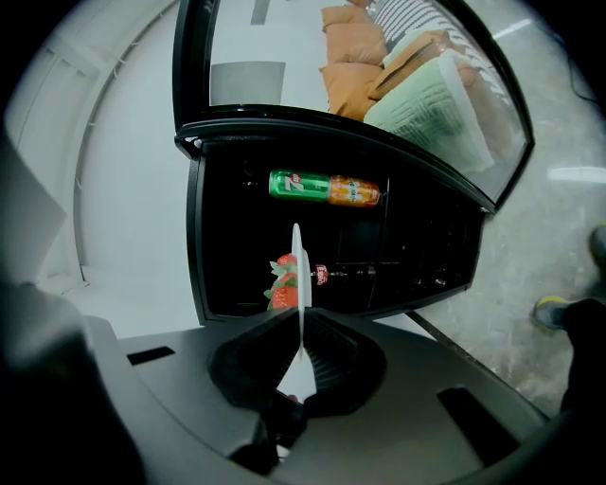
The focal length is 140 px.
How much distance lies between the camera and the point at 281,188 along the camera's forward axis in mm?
221

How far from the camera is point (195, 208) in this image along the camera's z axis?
188mm

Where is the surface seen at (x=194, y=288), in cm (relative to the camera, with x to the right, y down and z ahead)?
(-18.6, 8.3, 20.3)

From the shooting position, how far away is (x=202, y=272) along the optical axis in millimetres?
203

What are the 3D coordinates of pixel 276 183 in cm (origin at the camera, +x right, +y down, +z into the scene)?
(-4.3, -9.1, 21.8)

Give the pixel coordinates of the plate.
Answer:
(302,275)

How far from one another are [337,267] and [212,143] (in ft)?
1.294

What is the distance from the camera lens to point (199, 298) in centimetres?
20.7

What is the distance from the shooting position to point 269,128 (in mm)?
147

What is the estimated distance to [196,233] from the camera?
193 millimetres

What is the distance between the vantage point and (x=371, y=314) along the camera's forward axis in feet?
0.885

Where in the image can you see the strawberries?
(284,291)

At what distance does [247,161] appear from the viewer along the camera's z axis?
0.211m
